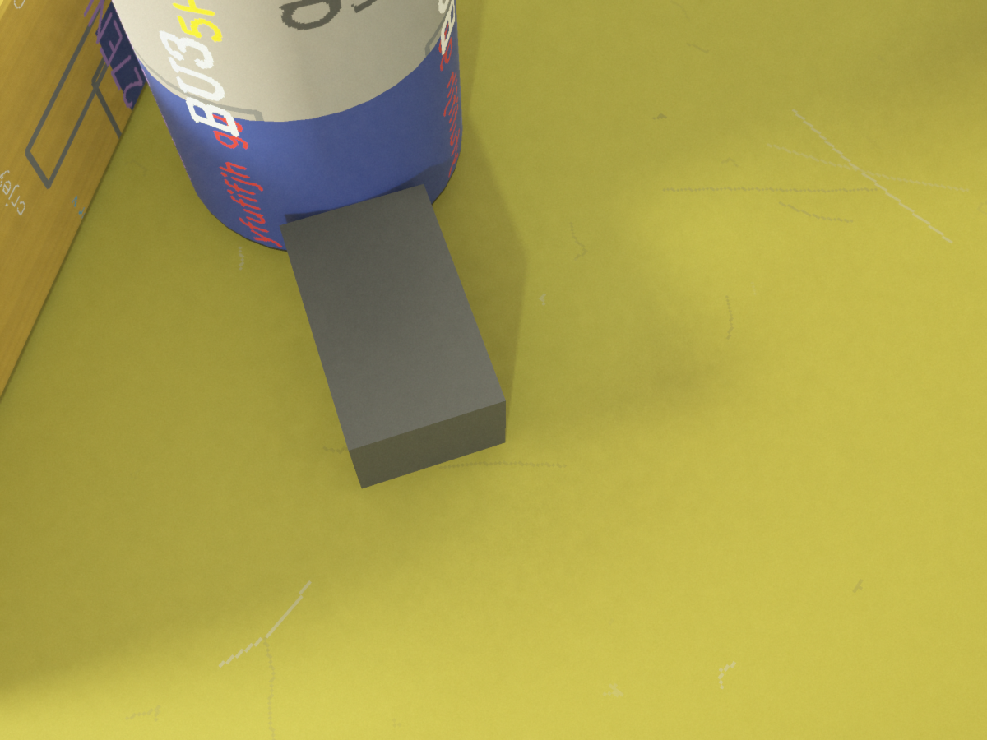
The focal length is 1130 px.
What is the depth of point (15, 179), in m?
0.231
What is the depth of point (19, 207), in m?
0.234
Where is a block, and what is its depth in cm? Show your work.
Pixel: (395, 335)
Edge pixels: (358, 203), (438, 463)
Size in the image = √((438 - 358)² + (463 - 203)²) = 272 px
True size ≈ 5.7 cm
Distance = focal length × true size / size in the image = 1130 × 5.7 / 272 = 23.7 cm
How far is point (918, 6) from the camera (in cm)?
29.1
